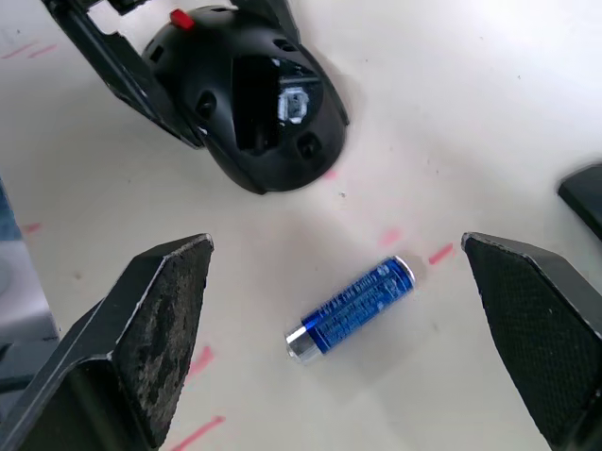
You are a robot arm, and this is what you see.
[request] how far is it the surface at (480, 271) to the surface at (422, 238)
A. 2.1 cm
B. 3.4 cm
C. 5.4 cm
D. 8.5 cm
[reply] C
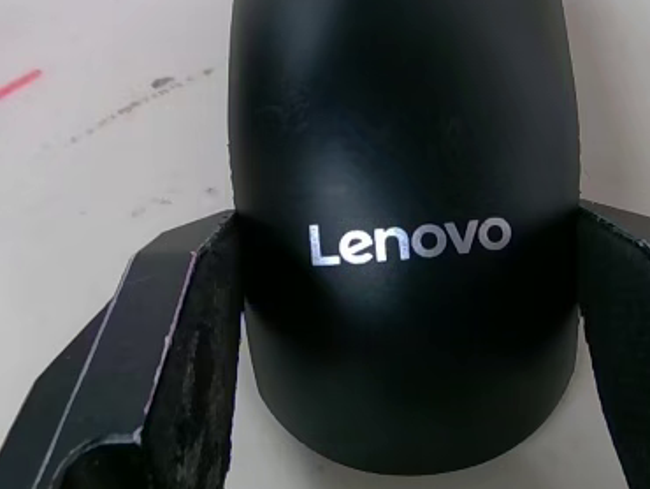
[request] how far is it the surface at (448, 85) to the surface at (411, 58)
Give it in cm.
[reply] 0.6 cm
